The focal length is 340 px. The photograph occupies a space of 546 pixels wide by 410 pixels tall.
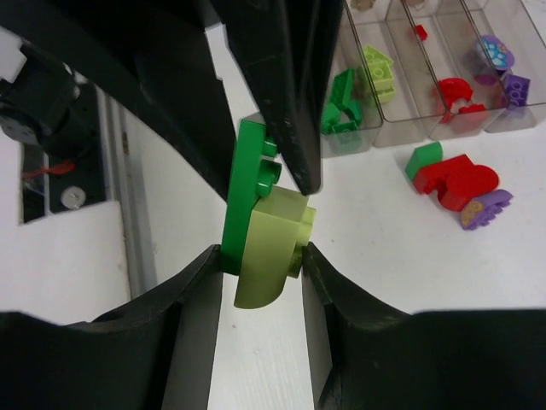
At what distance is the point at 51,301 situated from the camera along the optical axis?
392 millimetres

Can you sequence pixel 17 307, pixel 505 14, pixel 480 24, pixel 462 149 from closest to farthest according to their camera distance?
1. pixel 17 307
2. pixel 462 149
3. pixel 505 14
4. pixel 480 24

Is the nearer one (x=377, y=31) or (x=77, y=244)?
(x=77, y=244)

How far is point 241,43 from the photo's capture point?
9.1 centimetres

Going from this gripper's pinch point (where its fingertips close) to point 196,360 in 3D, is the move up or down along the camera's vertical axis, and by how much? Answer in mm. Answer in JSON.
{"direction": "down", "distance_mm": 23}

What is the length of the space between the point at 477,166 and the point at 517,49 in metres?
0.222

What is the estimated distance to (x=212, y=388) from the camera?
360 millimetres

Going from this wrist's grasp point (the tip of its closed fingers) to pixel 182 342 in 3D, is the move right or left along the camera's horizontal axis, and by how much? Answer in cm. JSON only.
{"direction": "left", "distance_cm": 1.7}

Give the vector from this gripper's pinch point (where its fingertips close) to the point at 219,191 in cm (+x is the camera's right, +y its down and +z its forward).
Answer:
(-1.8, -2.6, -0.9)

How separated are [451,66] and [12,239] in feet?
2.129

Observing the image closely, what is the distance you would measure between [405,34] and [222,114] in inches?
19.45

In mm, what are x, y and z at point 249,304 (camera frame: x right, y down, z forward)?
(-11, 41, 143)

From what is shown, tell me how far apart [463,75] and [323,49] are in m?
0.468

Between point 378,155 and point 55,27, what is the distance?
1.351ft

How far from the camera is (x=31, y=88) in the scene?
33.5 cm

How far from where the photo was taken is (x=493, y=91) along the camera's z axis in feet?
1.446

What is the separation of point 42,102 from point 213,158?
1.038 ft

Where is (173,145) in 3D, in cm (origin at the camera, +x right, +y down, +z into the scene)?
(-3.7, -2.3, 12.5)

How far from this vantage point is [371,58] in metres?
0.477

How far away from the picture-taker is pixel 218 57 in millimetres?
513

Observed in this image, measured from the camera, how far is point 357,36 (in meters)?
0.440

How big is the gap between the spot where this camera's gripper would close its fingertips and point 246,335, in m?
0.261

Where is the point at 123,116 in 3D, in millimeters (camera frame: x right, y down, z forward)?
(-221, -133, 489)

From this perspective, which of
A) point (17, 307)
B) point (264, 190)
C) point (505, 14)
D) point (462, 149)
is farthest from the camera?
point (505, 14)

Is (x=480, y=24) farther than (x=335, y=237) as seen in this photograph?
Yes

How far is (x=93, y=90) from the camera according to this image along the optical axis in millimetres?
491

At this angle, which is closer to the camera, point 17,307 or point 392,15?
point 17,307
